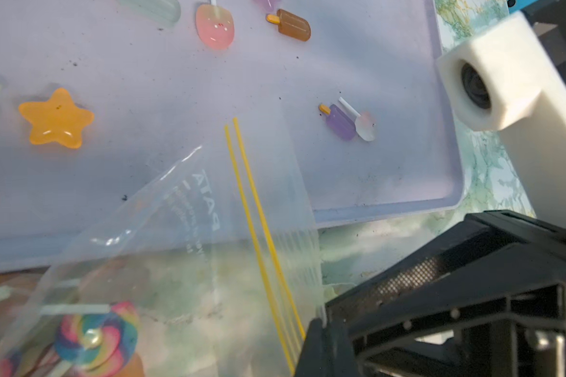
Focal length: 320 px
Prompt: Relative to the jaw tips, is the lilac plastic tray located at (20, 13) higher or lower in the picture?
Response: Higher.

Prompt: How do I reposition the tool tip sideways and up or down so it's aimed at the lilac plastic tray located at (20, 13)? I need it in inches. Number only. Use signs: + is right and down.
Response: [-4.7, -3.0]

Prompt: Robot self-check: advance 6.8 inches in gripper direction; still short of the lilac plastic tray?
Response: No.

